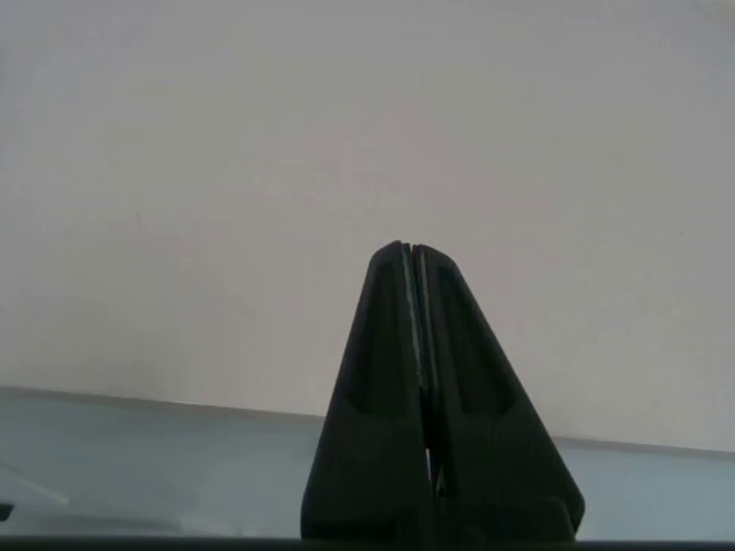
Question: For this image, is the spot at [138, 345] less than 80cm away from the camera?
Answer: yes

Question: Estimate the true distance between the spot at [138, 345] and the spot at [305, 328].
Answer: Approximately 108mm.

